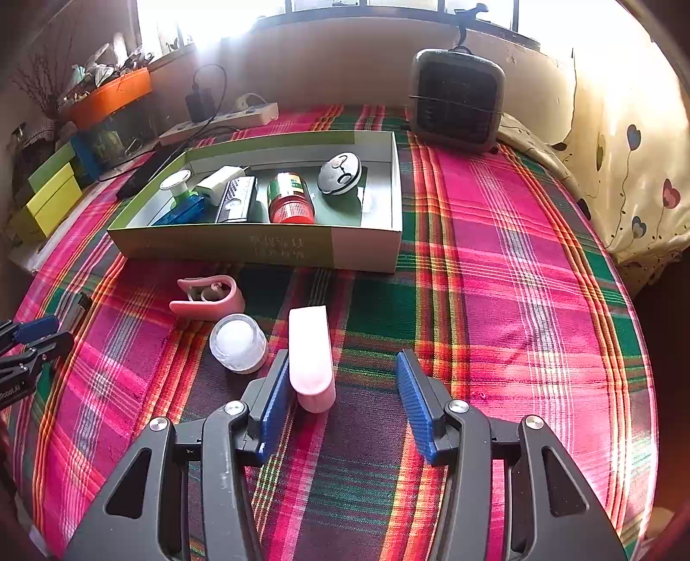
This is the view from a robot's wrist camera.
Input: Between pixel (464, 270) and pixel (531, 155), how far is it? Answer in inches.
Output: About 12.5 in, straight-line.
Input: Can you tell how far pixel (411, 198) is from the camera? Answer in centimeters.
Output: That's 21.3 cm.
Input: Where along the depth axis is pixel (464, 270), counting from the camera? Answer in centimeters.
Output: About 16.1 cm.
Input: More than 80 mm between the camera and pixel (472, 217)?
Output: Yes.
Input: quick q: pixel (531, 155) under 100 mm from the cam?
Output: No.
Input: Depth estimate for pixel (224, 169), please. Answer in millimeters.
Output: The camera is 222 mm from pixel (224, 169).
